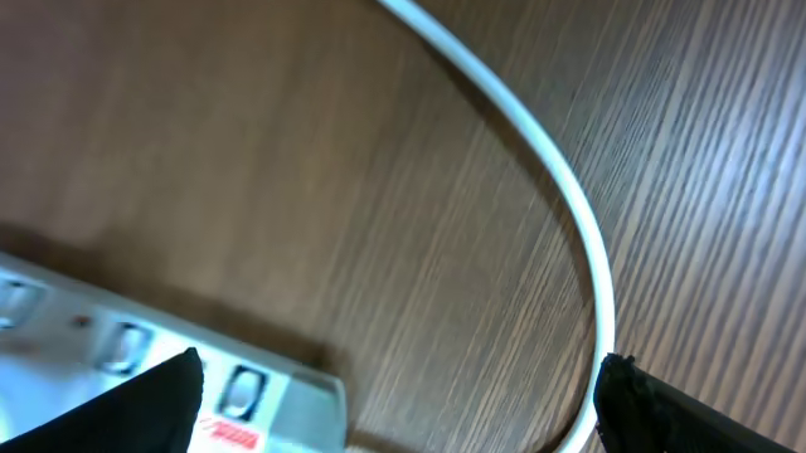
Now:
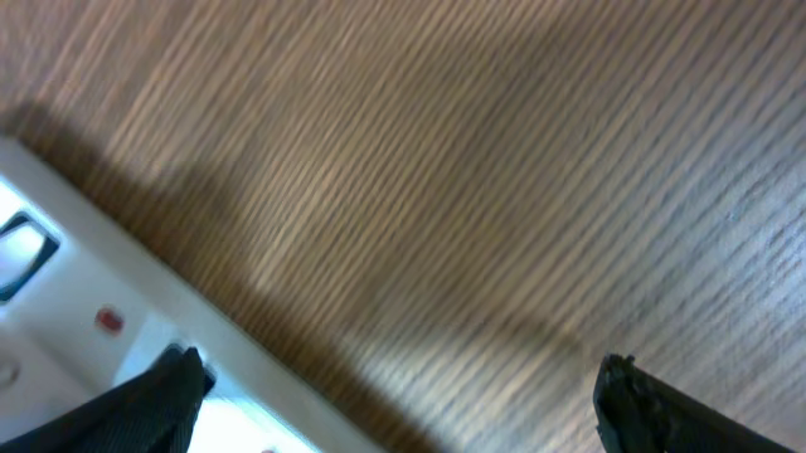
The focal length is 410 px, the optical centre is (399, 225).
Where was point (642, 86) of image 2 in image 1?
[332, 117]
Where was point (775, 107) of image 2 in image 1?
[392, 110]
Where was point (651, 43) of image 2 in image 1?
[329, 96]
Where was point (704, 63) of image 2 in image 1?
[355, 99]
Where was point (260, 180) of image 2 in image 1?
[155, 224]
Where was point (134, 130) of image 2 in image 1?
[70, 219]
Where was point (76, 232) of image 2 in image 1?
[50, 282]
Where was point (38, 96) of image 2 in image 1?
[1, 217]
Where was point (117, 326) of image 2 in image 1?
[85, 322]
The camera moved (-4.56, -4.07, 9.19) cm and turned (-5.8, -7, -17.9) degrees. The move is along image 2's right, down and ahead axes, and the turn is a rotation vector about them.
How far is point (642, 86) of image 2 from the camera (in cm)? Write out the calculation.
Match in image 1: (332, 117)
Lens distortion: small
With the camera's turn undone = (332, 117) rotated by (5.8, 7, 17.9) degrees = (424, 65)
Shift in x = 424 - 642 = -218 px
Pixels from centre = 424 - 399 = 25 px
Depth = (focal length * move right - pixels from centre * move ahead) / shift = (410 * (-4.56) - 25 * 9.19) / (-218) = (-1869.6 - 229.75) / (-218) = -2099.35 / (-218) = 9.6 cm
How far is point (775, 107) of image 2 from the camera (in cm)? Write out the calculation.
Match in image 1: (392, 110)
Lens distortion: small
With the camera's turn undone = (392, 110) rotated by (5.8, 7, 17.9) degrees = (486, 74)
Shift in x = 486 - 775 = -289 px
Pixels from centre = 486 - 399 = 87 px
Depth = (focal length * move right - pixels from centre * move ahead) / shift = (410 * (-4.56) - 87 * 9.19) / (-289) = (-1869.6 - 799.53) / (-289) = -2669.13 / (-289) = 9.2 cm
